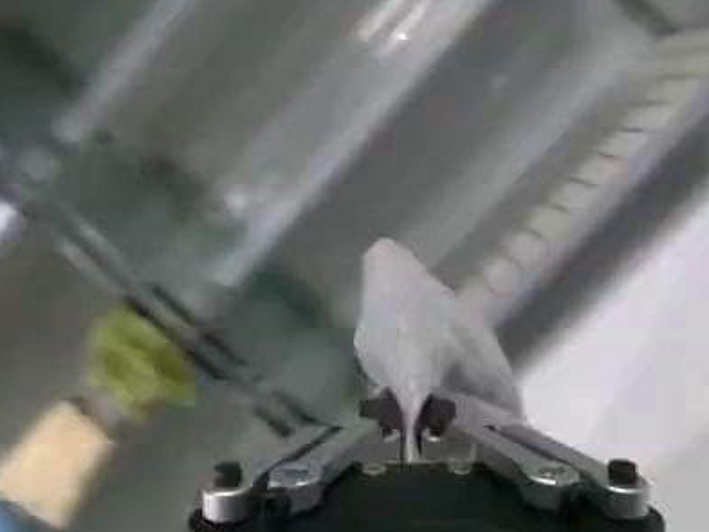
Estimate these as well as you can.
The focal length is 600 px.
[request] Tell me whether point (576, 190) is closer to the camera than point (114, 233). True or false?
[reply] False
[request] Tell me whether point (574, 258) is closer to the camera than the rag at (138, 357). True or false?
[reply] False
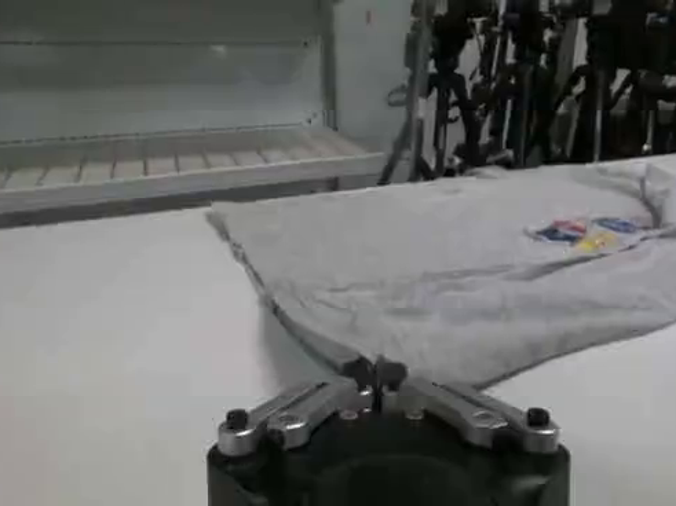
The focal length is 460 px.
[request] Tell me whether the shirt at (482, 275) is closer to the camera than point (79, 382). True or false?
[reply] False
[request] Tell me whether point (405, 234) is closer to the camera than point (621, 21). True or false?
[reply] True
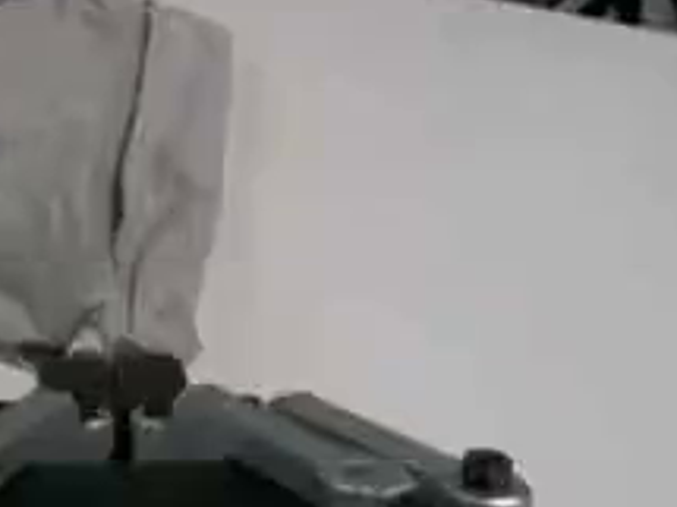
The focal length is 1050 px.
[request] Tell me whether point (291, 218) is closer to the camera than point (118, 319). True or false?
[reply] False
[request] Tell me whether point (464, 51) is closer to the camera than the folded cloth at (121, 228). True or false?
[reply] False
